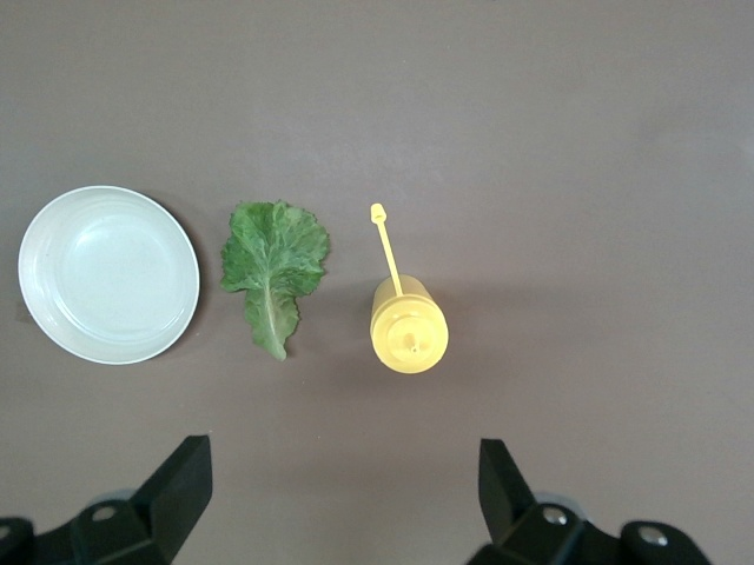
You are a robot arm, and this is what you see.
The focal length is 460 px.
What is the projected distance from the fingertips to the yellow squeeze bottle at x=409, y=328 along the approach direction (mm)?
193 millimetres
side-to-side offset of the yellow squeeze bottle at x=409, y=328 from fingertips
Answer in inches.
right by 1.4 inches
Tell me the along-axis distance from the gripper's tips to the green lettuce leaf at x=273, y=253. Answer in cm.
34.7 centimetres
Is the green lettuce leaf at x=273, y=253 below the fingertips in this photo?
no
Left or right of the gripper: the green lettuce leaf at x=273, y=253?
left
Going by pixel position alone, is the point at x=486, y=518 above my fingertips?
no
